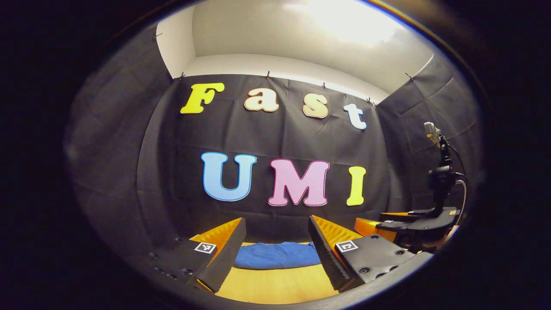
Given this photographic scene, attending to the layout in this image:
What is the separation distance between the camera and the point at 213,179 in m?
0.635

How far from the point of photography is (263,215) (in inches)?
25.07

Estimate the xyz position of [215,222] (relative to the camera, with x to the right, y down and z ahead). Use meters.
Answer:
(-0.315, 0.378, 0.598)

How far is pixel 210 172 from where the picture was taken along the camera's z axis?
0.639m

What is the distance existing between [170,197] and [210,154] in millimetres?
393

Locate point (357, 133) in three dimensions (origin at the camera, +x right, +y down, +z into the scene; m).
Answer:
(0.543, -0.194, 0.780)

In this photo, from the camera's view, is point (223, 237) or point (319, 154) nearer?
point (223, 237)

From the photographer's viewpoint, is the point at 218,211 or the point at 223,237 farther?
the point at 218,211

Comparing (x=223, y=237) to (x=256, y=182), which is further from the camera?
(x=256, y=182)

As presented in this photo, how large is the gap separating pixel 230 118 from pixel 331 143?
60.1cm

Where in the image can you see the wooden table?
(275, 286)

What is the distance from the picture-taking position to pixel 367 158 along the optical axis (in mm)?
760

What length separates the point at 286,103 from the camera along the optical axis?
2.498 feet

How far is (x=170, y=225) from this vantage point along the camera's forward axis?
1.818ft

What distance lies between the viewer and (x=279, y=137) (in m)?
0.717

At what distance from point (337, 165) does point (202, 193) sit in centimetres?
76.0

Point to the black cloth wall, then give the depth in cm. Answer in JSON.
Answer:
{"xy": [275, 137], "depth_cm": 71.5}

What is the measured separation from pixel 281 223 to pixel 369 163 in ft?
2.252

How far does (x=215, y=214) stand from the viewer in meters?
0.609
